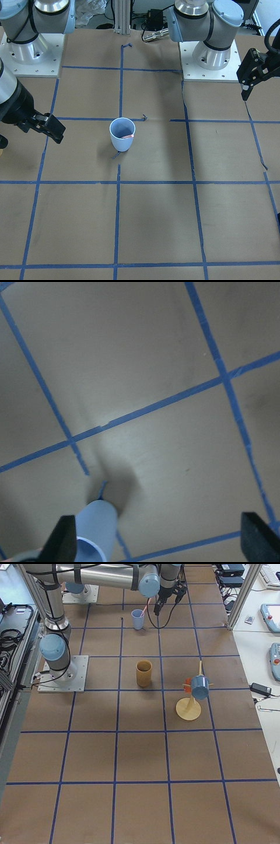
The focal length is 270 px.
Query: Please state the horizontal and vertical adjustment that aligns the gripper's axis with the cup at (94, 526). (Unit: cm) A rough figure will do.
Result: left 7 centimetres, down 10 centimetres
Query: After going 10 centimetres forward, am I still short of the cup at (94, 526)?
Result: yep
